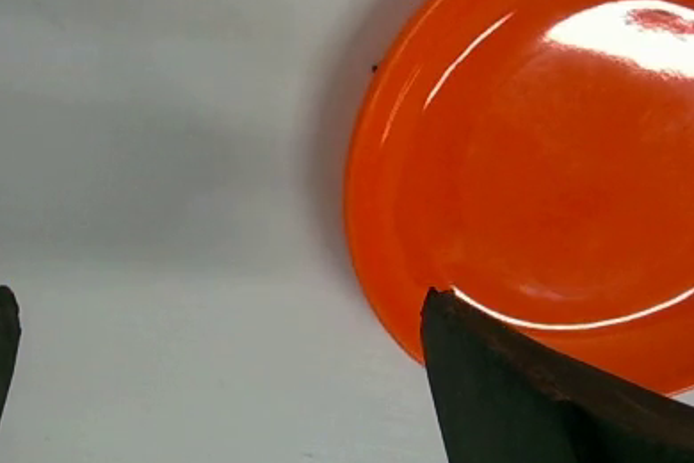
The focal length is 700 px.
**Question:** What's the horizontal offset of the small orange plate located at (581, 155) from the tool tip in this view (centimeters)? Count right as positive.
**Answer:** 9.9

